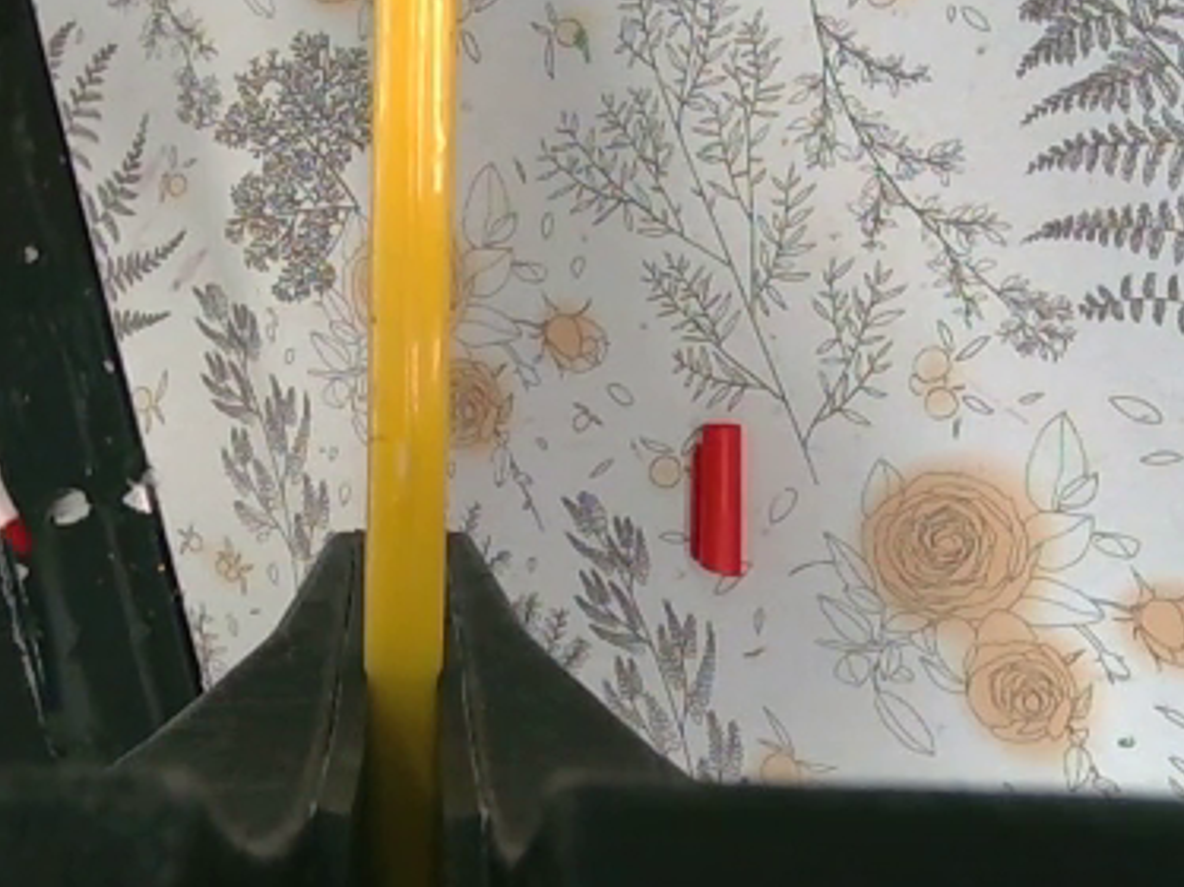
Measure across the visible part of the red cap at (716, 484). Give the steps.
Physical span ≈ 4.0 cm
Opposite edges: (715, 425), (719, 571)
Span in the image = sqrt((719 - 715)^2 + (571 - 425)^2) = 146 px
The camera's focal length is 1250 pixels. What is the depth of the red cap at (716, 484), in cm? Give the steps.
Depth = focal length * physical span / span in the image = 1250 * 4.0 / 146 = 34.2 cm
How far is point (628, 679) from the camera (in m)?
0.360
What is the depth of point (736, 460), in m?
0.344
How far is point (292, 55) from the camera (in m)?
0.401
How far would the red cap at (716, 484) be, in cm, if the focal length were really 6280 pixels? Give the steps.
Depth = focal length * physical span / span in the image = 6280 * 4.0 / 146 = 172.1 cm
